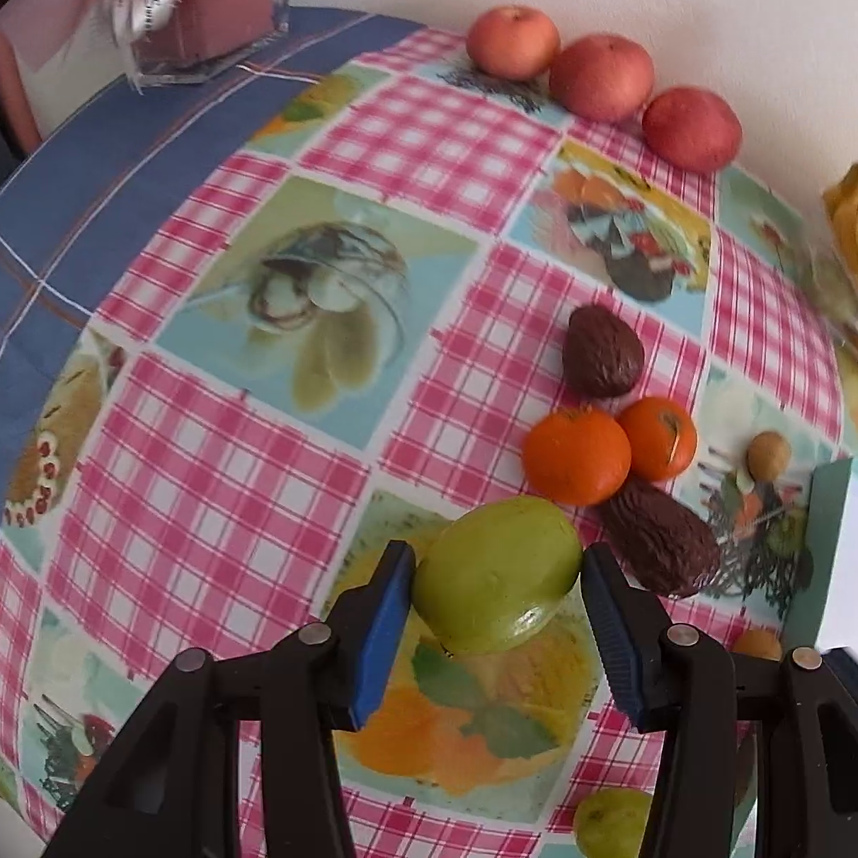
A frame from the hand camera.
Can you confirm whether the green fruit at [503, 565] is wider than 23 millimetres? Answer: yes
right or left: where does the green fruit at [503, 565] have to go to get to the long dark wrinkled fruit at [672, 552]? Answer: right
